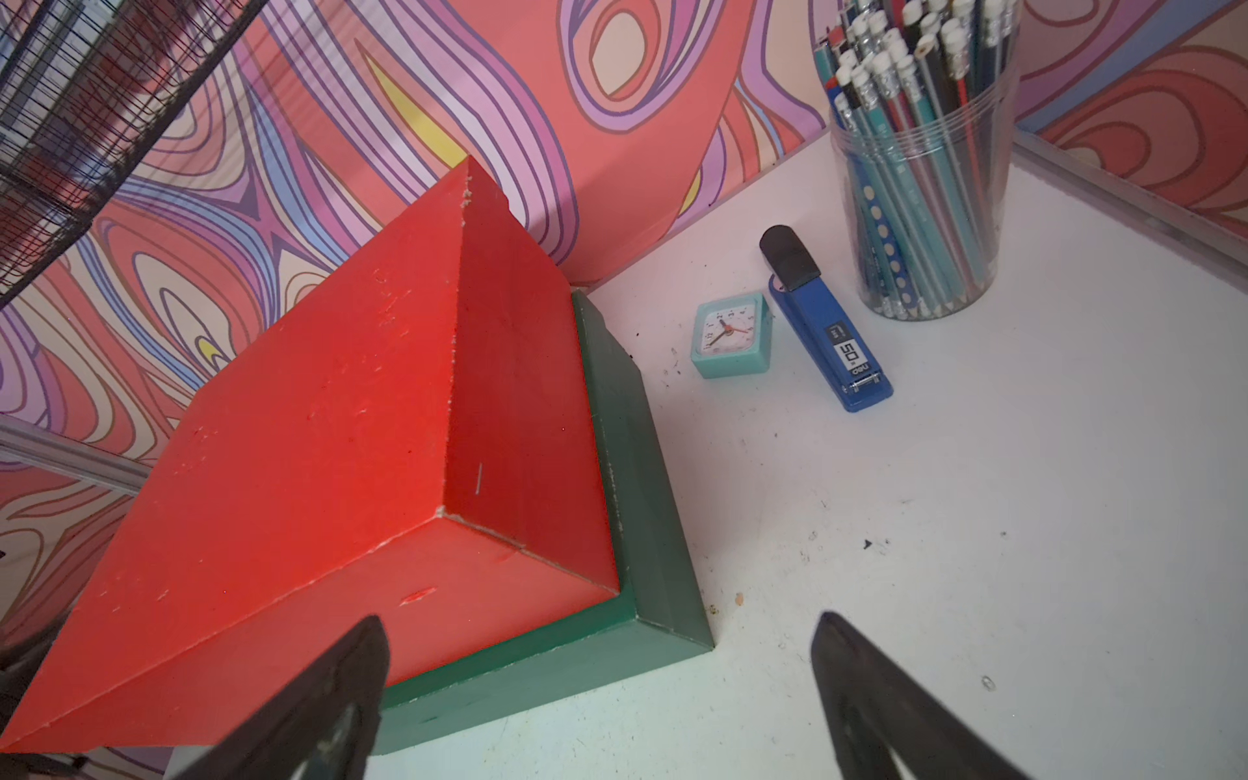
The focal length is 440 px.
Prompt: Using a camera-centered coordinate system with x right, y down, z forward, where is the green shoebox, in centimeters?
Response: (2.3, 11.5, 22.6)

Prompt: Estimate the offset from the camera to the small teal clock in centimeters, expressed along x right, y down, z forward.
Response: (11.7, -5.7, 39.0)

